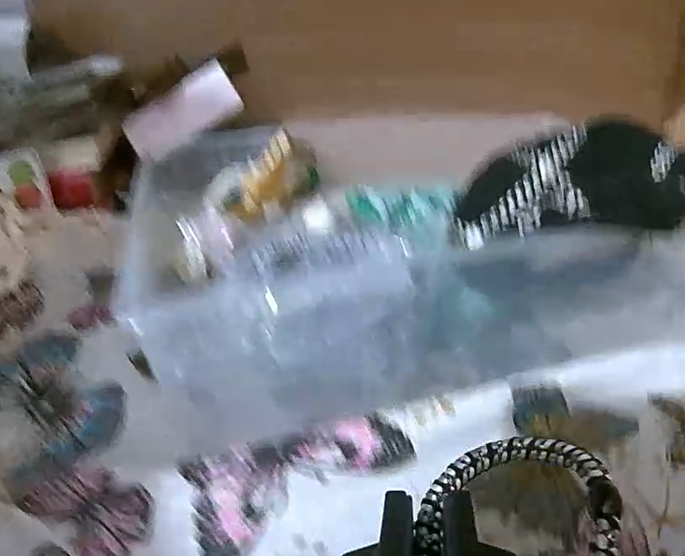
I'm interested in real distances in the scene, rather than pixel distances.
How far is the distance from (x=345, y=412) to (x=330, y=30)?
304 millimetres

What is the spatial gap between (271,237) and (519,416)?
0.373 feet

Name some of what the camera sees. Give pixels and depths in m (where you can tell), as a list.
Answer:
- black-and-white braided ring (540, 451)
- butterfly cloth (52, 507): 0.149 m

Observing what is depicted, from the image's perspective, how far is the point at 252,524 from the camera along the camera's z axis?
0.150 metres

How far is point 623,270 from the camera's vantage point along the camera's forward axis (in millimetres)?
184

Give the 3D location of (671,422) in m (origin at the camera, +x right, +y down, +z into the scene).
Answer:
(0.137, 0.056, 0.178)

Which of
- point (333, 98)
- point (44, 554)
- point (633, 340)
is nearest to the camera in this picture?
point (44, 554)

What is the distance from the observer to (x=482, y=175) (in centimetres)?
23.7

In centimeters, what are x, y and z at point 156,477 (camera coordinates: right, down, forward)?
(-6.5, 6.4, 15.9)

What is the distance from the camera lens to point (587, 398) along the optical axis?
189mm

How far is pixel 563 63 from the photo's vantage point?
419 millimetres

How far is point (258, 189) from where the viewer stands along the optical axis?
18.7cm

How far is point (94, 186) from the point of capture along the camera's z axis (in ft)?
0.902

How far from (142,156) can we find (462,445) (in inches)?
9.91

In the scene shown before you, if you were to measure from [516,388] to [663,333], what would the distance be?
0.097 m

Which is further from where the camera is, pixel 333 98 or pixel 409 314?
pixel 333 98

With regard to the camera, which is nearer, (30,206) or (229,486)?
(229,486)

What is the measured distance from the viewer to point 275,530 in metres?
0.149
